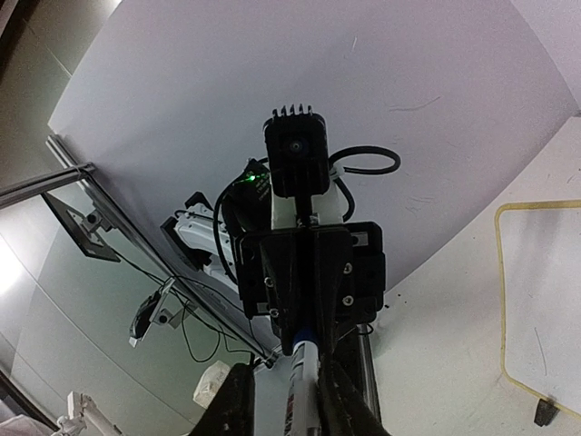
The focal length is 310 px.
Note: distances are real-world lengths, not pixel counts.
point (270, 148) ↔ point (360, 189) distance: 0.500 metres
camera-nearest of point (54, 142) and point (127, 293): point (54, 142)
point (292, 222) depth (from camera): 0.222 metres
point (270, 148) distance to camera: 0.181 metres
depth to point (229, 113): 0.639 metres
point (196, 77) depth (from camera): 0.622 metres
